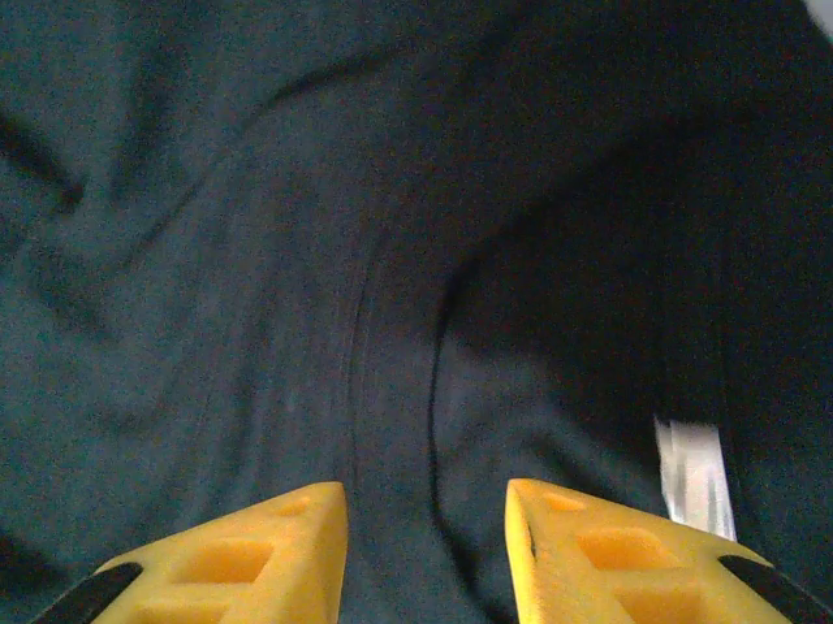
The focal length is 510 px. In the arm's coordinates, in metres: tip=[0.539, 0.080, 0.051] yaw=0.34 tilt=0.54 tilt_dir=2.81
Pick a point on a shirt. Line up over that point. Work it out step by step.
Shirt: at (260, 260)
Where the gripper would land: (481, 445)
Offset right in the picture ≈ -0.062 m
Offset up in the picture ≈ 0.045 m
Picture right, in the arm's axes = (cos(yaw), sin(yaw)) = (cos(0.34), sin(0.34)) = (0.943, 0.333)
Picture up, in the arm's axes = (-sin(yaw), cos(yaw)) = (-0.333, 0.943)
Move = offset right × picture right + offset up × picture up = -0.062 × (0.943, 0.333) + 0.045 × (-0.333, 0.943) = (-0.073, 0.022) m
New position = tip + move = (0.539, 0.080) + (-0.073, 0.022) = (0.466, 0.102) m
Distance to move = √((-0.073)² + 0.022²) = 0.076 m
Already lined up (within 0.02 m)? 0.076 ≥ 0.02, so no
